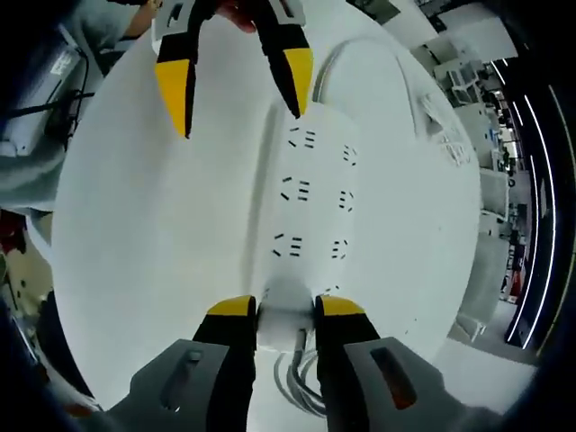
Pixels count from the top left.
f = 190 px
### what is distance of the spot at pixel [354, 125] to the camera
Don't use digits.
Nineteen centimetres.

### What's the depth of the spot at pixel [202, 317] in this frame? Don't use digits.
Sixteen centimetres.

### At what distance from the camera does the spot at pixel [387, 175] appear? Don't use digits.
Twenty-four centimetres.

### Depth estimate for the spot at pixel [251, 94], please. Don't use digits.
Sixteen centimetres.

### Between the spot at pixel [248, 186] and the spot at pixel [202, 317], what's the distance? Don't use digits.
Fourteen centimetres.

